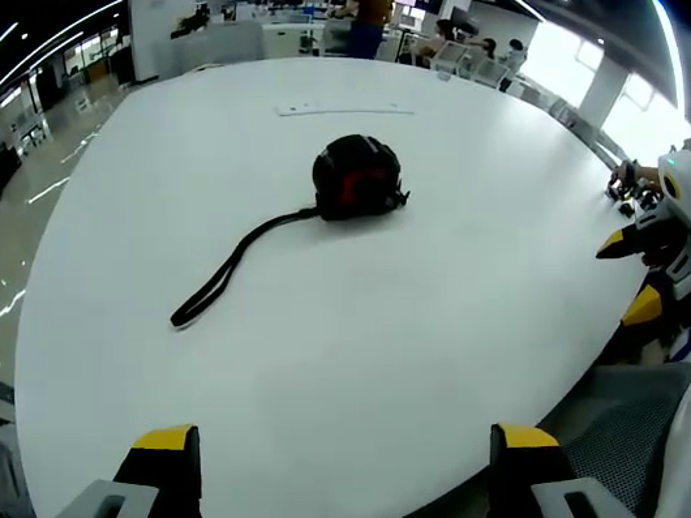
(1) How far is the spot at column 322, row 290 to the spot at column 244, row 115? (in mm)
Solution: approx. 404 millimetres
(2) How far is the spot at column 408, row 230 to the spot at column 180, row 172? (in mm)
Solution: approx. 318 millimetres
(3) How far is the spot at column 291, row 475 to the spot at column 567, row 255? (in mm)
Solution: approx. 471 millimetres
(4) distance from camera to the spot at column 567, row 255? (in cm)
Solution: approx. 33.9 centimetres
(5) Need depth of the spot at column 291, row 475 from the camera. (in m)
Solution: approx. 0.147 metres
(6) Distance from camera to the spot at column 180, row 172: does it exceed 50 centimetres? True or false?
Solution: false
